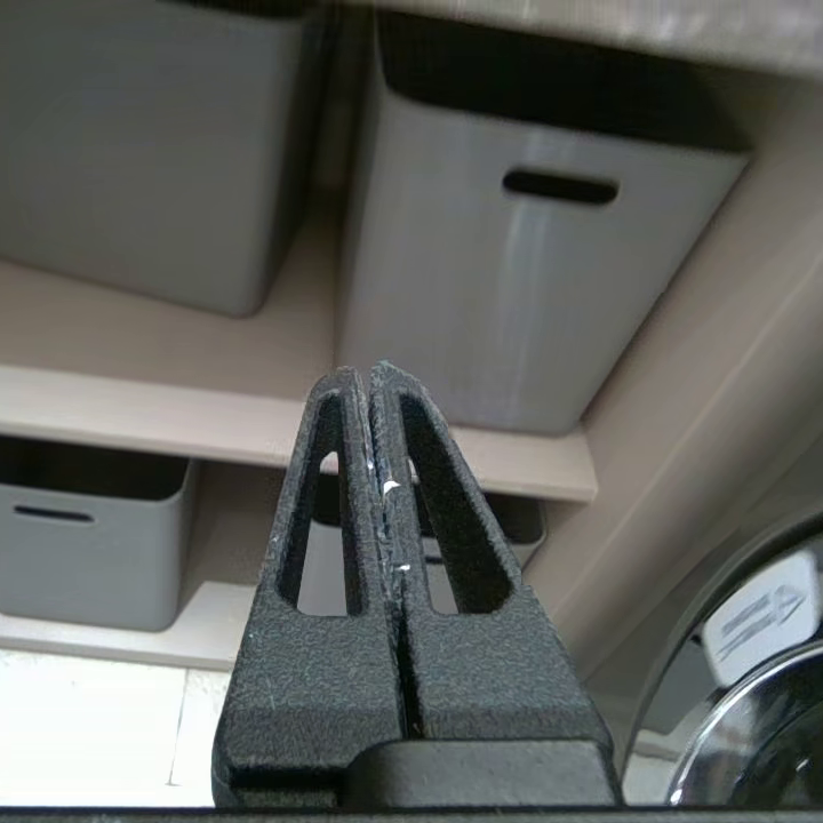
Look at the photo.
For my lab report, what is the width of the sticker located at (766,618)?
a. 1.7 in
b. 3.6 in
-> a. 1.7 in
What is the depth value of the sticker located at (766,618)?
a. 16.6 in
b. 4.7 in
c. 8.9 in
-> a. 16.6 in
